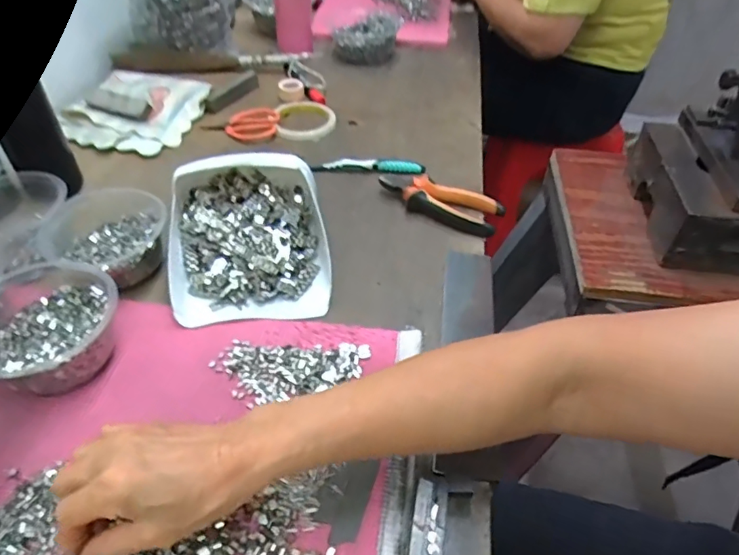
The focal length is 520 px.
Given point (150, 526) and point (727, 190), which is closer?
point (150, 526)

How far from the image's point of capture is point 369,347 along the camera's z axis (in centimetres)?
46.1

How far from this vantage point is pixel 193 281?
511 mm

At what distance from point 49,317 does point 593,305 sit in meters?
0.565

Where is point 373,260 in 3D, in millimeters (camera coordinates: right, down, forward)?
(5, -18, 557)

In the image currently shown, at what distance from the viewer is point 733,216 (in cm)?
55.9

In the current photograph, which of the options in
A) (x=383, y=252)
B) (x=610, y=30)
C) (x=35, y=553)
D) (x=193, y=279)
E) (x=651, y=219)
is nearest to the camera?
(x=35, y=553)

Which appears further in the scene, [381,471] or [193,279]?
[193,279]

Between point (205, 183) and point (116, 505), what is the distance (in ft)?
1.132

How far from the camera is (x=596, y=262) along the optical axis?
0.618 m

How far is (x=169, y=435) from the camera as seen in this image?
32.0 centimetres

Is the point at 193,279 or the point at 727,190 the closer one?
the point at 193,279

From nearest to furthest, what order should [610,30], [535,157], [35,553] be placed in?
[35,553], [610,30], [535,157]

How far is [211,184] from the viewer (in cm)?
54.5

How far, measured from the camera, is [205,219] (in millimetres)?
526

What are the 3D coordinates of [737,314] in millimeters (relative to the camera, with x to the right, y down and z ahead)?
(196, 20, 276)

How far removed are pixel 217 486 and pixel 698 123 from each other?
2.294 ft

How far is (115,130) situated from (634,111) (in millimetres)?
1865

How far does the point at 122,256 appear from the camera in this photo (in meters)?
0.495

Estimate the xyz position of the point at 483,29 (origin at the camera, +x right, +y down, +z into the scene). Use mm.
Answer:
(270, -587, 1228)

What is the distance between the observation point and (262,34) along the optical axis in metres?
1.023

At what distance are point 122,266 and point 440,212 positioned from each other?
0.342 m

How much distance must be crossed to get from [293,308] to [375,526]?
0.720ft
